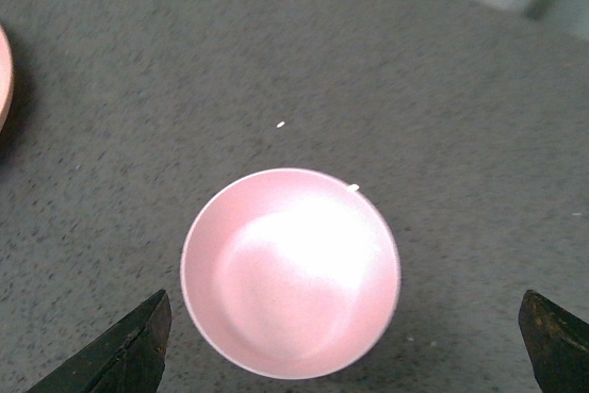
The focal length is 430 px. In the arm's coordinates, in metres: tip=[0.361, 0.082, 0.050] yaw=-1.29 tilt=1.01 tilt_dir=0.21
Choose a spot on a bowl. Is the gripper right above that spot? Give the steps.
Bowl: at (289, 271)
Spot straight below the gripper: (286, 369)
Error right in the picture: about 0.002 m
Error up in the picture: about 0.063 m
Picture right, in the arm's axes = (cos(yaw), sin(yaw)) = (cos(-1.29), sin(-1.29)) = (0.277, -0.961)
Picture up, in the arm's axes = (-sin(yaw), cos(yaw)) = (0.961, 0.277)
Move = error right * picture right + error up * picture up = 0.002 * (0.277, -0.961) + 0.063 * (0.961, 0.277) = (0.061, 0.016) m
Goal = tip + move = (0.361, 0.082) + (0.061, 0.016) = (0.422, 0.098) m
Distance to move = sqrt(0.061^2 + 0.016^2) = 0.063 m
Lined up (within 0.02 m)? 0.063 >= 0.02, so no
